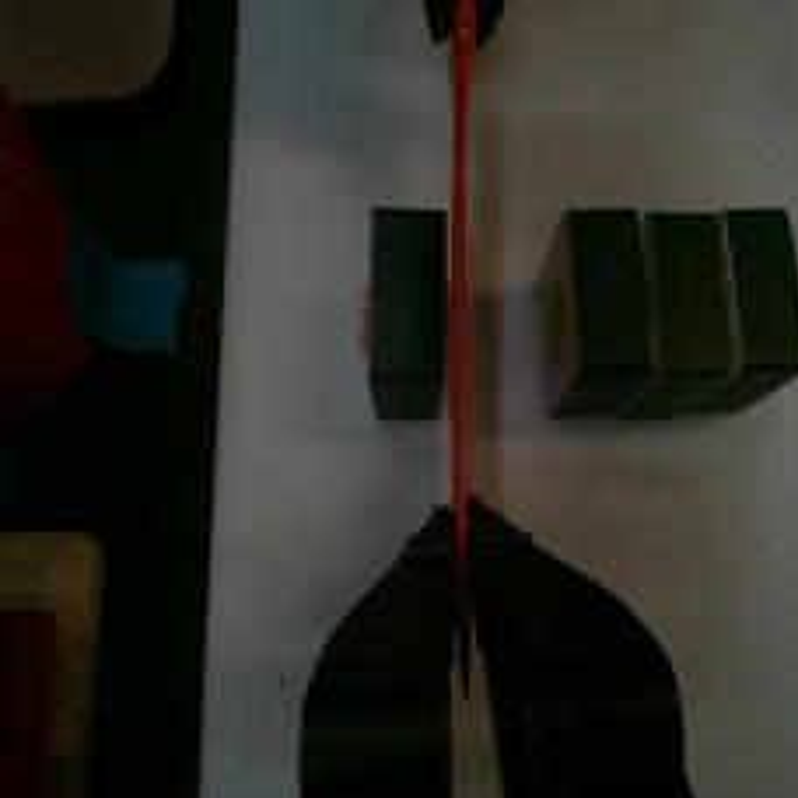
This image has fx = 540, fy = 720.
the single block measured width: 17 mm
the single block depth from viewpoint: 124 mm
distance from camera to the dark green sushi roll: 123 mm
